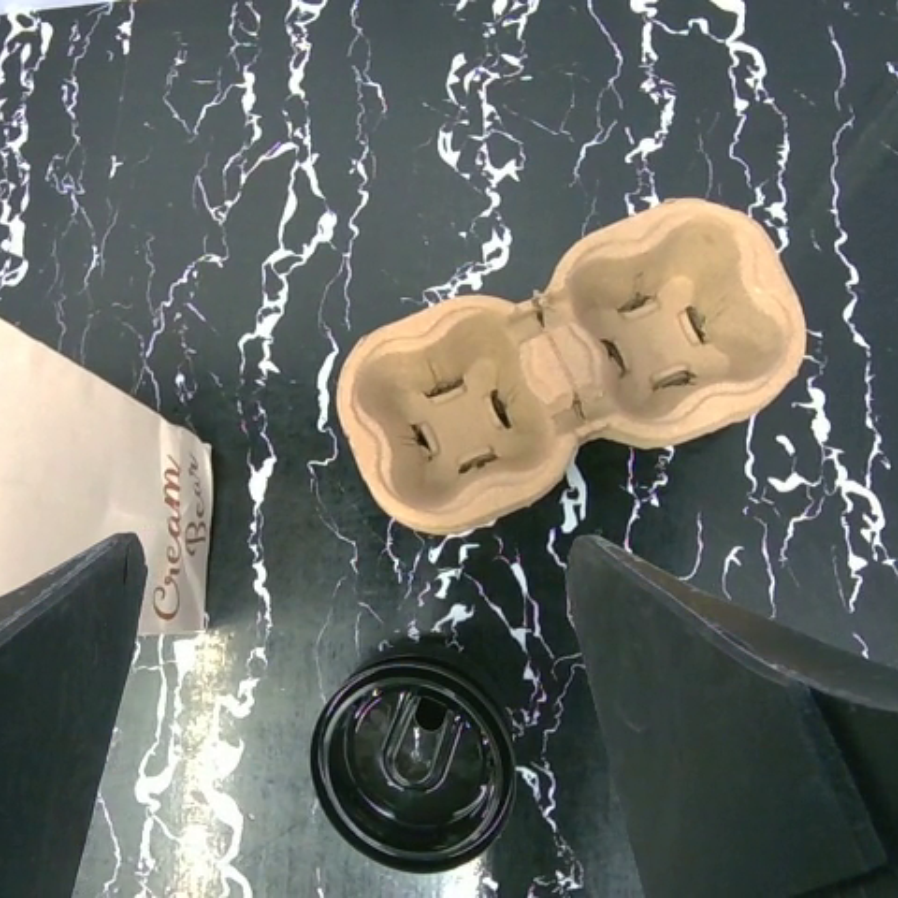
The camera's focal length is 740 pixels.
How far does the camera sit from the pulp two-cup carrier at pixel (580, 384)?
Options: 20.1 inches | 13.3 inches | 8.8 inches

13.3 inches

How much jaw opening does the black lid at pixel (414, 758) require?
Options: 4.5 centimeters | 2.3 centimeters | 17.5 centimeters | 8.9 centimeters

8.9 centimeters

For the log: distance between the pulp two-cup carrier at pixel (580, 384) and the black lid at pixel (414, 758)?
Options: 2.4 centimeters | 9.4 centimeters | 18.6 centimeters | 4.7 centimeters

18.6 centimeters

